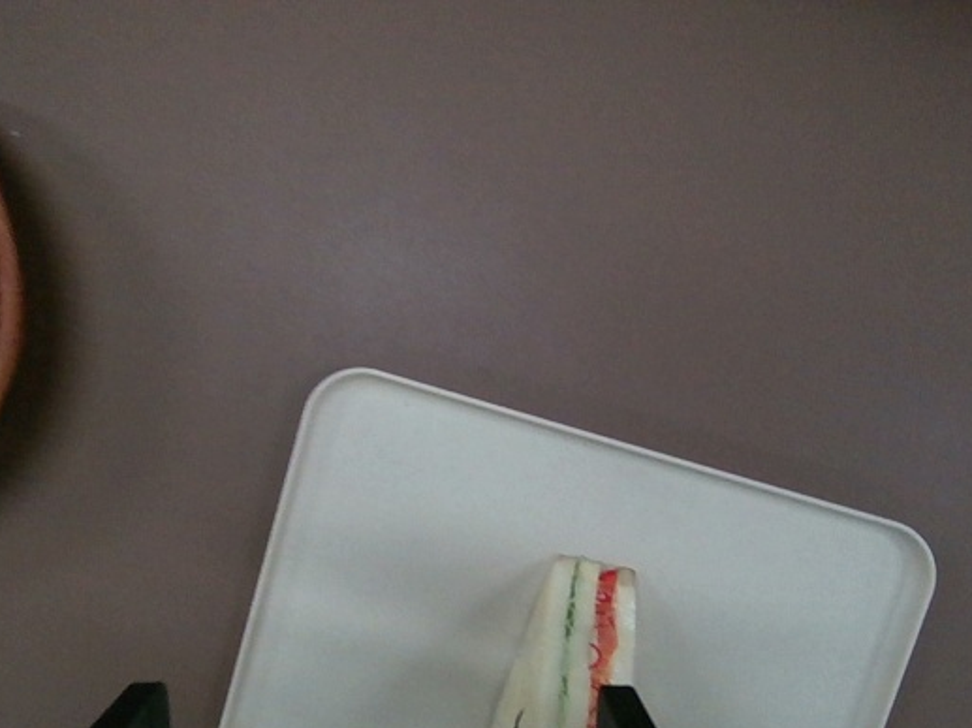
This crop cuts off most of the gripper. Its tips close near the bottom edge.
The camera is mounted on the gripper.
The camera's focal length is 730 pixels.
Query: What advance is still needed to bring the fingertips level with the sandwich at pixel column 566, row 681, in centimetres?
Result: 21.1 centimetres
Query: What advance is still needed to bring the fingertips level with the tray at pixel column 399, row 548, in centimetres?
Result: 26.6 centimetres
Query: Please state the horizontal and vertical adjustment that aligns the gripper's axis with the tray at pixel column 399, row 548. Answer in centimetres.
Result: Left 1.2 centimetres; down 4.4 centimetres
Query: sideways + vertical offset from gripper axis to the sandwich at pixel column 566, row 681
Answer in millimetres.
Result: Right 79 millimetres; down 102 millimetres
